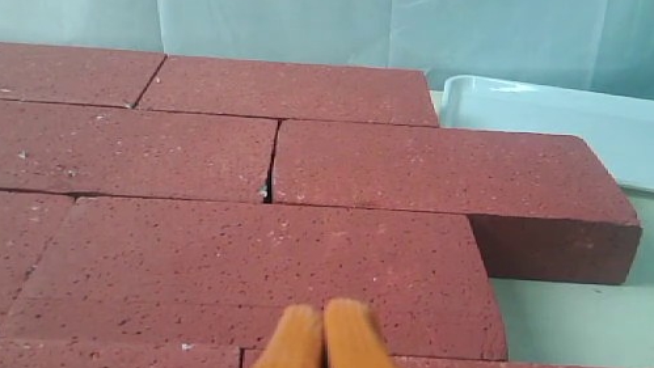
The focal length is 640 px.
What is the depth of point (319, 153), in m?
0.46
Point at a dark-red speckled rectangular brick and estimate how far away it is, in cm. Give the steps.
Position in the image: (143, 270)
Edge pixels: (39, 265), (489, 287)
Size in the image = sqrt((489 - 39)**2 + (287 - 265)**2) = 451 px
Physical size ~ 23.4 cm
Depth = focal length * physical size / size in the image = 640 * 23.4 / 451 = 33.2 cm
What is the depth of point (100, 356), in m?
0.28
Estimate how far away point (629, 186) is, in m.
0.53
